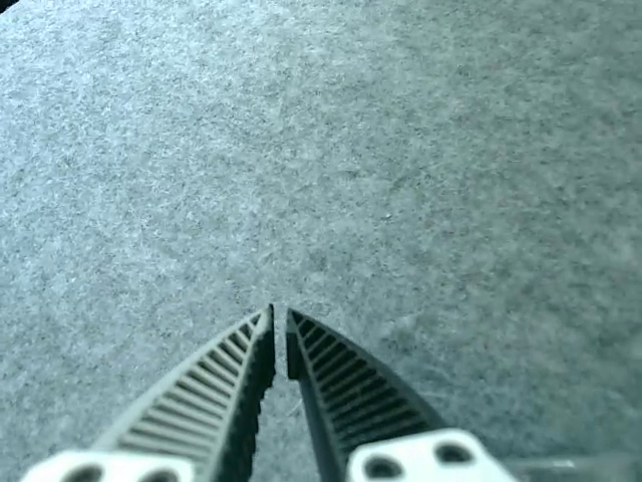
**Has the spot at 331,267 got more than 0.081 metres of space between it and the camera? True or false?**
true

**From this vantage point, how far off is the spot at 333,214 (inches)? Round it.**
8

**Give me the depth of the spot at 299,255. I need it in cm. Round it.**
20

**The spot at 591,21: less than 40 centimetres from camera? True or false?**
true

